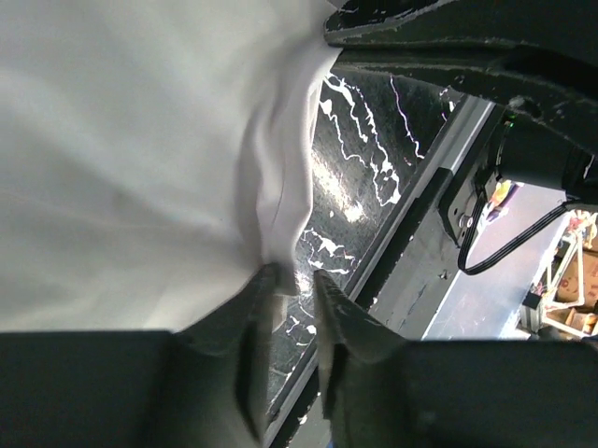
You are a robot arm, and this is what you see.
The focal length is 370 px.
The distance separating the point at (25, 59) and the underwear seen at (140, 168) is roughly 0.043 metres.
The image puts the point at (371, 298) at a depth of 0.278 metres.
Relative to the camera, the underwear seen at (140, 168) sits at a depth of 0.127 metres.
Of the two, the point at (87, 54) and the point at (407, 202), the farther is the point at (407, 202).
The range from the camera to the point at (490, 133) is 0.312 metres.
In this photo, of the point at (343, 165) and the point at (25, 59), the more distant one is the point at (343, 165).
